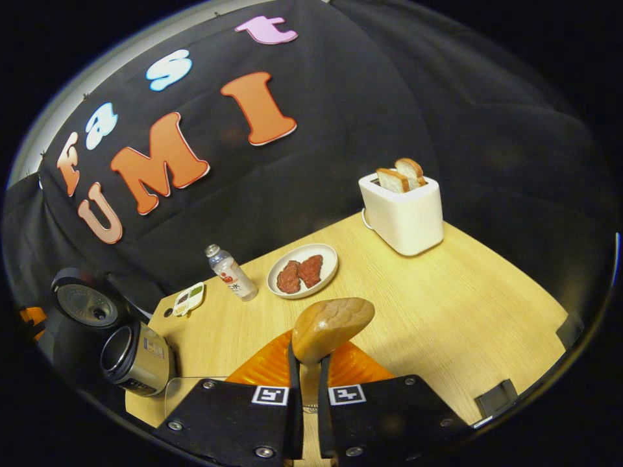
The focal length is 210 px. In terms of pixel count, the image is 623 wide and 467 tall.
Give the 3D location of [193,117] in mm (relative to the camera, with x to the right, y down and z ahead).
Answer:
(-382, -436, 500)

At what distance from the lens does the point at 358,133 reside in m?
0.609

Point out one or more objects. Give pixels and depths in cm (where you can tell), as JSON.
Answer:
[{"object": "orange ribbed mat", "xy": [359, 371], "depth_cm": 8.3}, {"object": "wooden spoon", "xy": [333, 327], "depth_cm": 8.4}, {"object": "small tray", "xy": [189, 298], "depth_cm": 66.6}, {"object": "cooker", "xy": [137, 360]}, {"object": "wooden table", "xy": [473, 311], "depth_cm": 24.0}, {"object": "small bottle", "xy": [230, 271], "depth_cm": 49.4}]

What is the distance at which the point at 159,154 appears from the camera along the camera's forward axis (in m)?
0.531

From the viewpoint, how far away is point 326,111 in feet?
1.848

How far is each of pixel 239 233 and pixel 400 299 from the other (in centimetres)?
60.7

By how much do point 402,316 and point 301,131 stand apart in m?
0.629

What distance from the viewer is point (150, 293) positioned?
32.70 inches

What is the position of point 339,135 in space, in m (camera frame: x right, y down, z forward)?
(0.092, -0.366, 0.609)

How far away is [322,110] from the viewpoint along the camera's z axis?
22.10 inches

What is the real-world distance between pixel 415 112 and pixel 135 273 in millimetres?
1474

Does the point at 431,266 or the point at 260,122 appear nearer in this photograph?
the point at 431,266

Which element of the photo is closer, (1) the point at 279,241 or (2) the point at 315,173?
(2) the point at 315,173

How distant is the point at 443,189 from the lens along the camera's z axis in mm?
672

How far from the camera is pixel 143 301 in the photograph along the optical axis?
847 millimetres

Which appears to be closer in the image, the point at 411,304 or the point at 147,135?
the point at 411,304

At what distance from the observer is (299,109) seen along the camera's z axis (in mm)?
553

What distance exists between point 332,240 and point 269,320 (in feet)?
1.094
